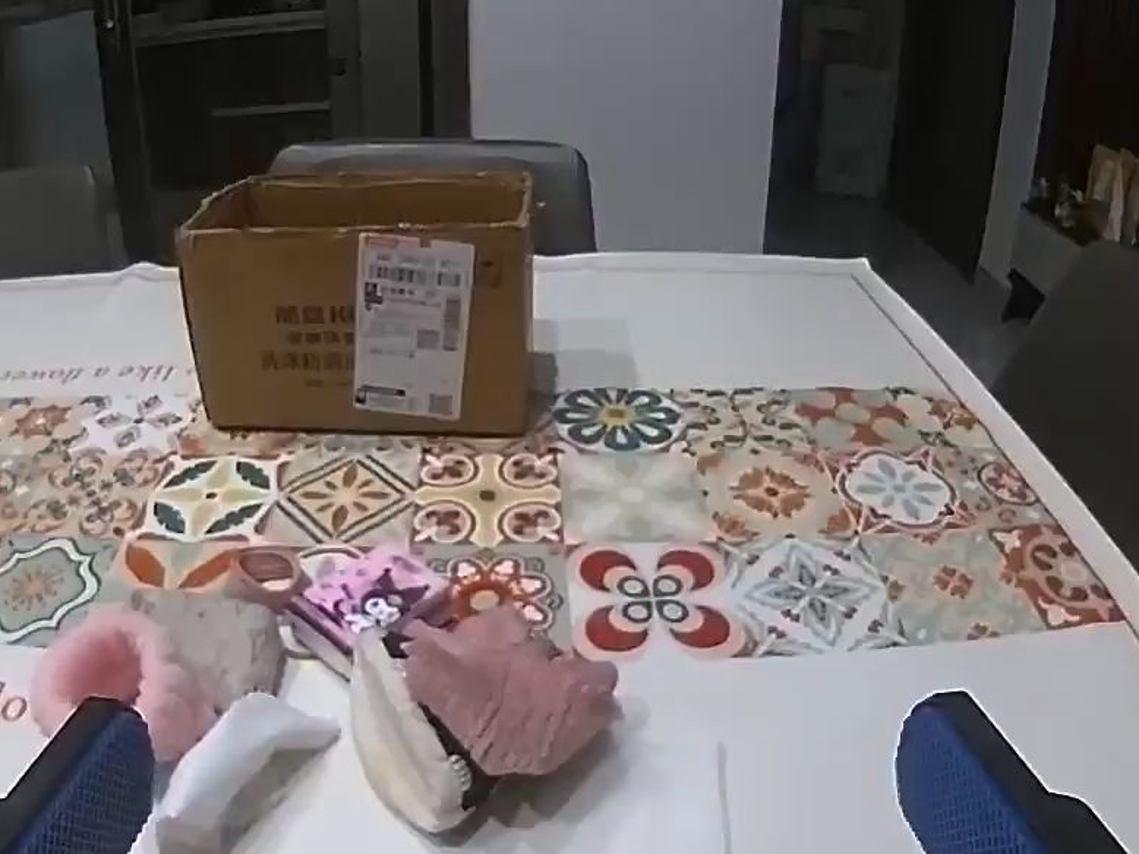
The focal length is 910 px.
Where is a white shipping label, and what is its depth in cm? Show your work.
Position in the image: (409, 283)
Opposite edges: (356, 321), (465, 331)
Apparent span = √((465 − 356)² + (331 − 321)²) = 109 px
Actual span ≈ 7.1 cm
Distance from the camera = focal length × actual span / apparent span = 910 × 7.1 / 109 = 59.3 cm
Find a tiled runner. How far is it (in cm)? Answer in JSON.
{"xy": [750, 522], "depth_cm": 53.3}
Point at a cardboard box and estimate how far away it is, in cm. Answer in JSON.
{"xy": [319, 283], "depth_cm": 55.9}
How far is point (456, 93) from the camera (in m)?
1.60
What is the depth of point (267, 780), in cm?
37.0
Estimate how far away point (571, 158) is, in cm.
92.1
